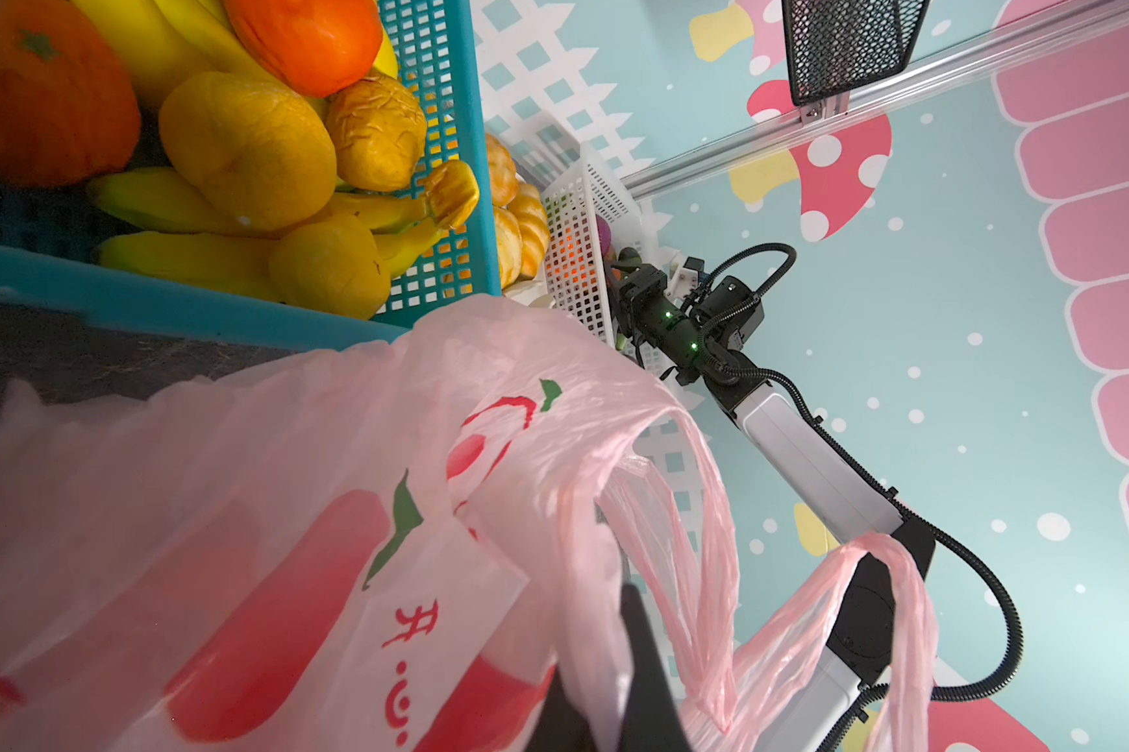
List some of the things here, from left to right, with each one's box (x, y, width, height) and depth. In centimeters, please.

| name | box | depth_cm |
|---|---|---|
| yellow banana | [88, 167, 340, 70] | 19.7 |
| yellow banana | [99, 232, 184, 70] | 21.7 |
| yellow lemon | [159, 72, 177, 159] | 19.8 |
| yellow lemon | [268, 215, 123, 104] | 22.7 |
| yellow lemon | [326, 75, 101, 117] | 26.4 |
| yellow banana | [374, 219, 74, 60] | 29.6 |
| white plastic basket | [542, 147, 101, 200] | 54.8 |

